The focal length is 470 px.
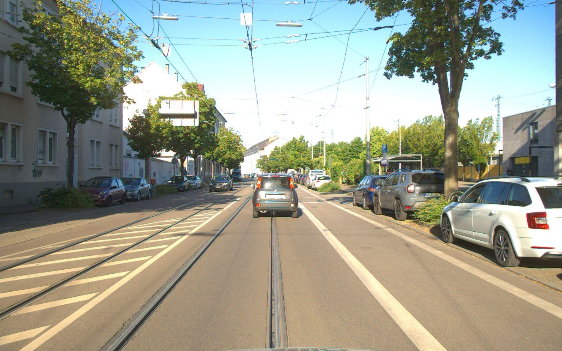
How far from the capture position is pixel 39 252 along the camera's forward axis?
9.49m

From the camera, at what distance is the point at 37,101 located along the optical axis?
949 inches

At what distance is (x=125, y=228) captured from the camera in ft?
44.4

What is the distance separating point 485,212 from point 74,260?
25.0ft

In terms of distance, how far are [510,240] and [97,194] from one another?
64.9 feet

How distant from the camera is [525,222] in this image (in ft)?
24.8

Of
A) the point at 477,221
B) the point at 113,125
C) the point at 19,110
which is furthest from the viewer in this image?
the point at 113,125

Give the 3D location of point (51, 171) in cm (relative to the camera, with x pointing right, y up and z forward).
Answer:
(-1273, 6, 2574)

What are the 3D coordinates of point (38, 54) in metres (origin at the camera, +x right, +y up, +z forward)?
(-10.10, 4.59, 19.32)

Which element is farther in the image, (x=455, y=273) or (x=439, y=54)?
(x=439, y=54)

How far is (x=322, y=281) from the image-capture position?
22.6 feet

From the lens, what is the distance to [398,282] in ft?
22.1

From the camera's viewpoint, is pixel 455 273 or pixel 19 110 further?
pixel 19 110

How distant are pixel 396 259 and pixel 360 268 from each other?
1259 mm

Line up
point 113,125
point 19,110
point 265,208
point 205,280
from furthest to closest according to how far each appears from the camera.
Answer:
point 113,125 → point 19,110 → point 265,208 → point 205,280

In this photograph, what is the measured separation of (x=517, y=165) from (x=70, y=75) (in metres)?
40.8

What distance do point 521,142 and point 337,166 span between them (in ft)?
64.7

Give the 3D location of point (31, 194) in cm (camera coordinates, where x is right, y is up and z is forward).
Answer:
(-1269, -102, 2356)

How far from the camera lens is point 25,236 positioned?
39.9 ft

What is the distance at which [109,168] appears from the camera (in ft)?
114

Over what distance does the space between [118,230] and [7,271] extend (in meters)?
5.44

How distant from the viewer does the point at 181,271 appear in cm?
756

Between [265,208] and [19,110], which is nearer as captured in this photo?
[265,208]
